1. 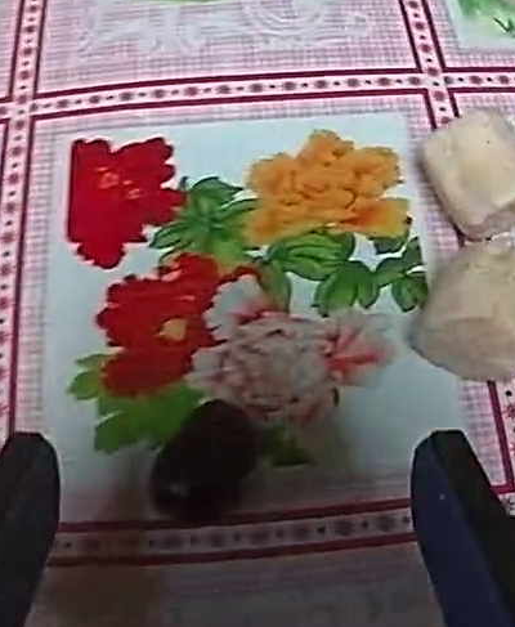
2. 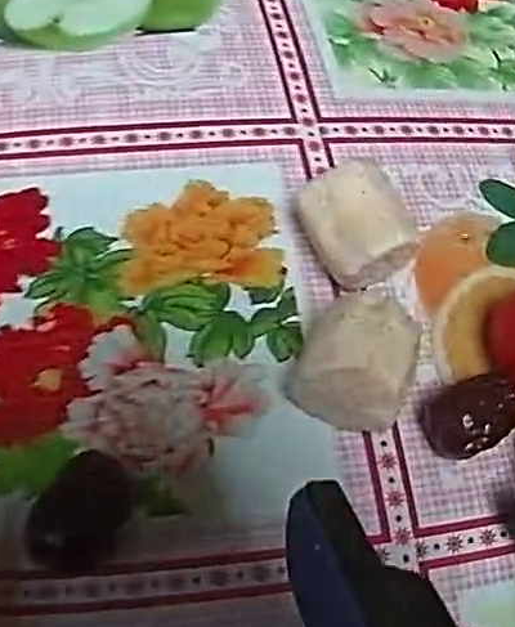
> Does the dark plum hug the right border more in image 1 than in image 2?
Yes.
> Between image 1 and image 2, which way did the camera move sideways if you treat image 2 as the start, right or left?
Left.
